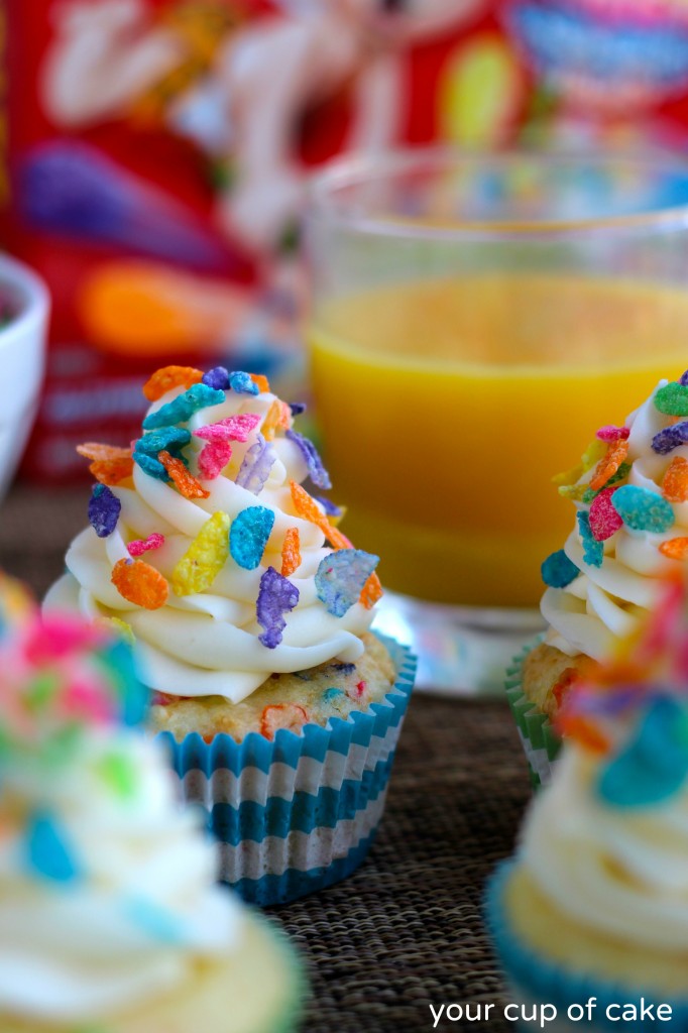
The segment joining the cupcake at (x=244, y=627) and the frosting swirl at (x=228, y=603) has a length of 0.2 inches.
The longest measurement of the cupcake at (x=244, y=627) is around 4.1 inches.
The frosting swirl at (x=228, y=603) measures 2.2 inches across.
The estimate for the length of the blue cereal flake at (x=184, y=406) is 0.7 inches.
